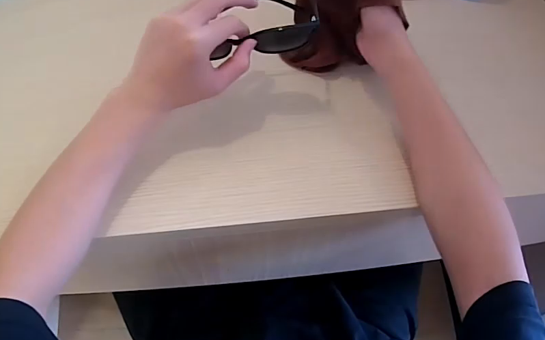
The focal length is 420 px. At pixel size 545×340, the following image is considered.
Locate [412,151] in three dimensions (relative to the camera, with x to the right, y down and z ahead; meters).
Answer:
(0.128, -0.019, 0.366)

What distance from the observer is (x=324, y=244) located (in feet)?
1.39

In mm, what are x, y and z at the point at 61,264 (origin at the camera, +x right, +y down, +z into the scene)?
(-177, 79, 317)

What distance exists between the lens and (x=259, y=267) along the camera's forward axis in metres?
0.45

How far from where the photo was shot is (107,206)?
0.34 metres

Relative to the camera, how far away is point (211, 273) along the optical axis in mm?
444

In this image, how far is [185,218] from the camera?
35.8 centimetres

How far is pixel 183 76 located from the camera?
0.33m

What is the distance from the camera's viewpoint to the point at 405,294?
1.928 feet

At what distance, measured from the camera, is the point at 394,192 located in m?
0.38

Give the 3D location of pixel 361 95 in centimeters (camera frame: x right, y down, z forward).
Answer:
(9.6, -7.9, 43.4)

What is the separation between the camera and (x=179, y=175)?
14.61 inches
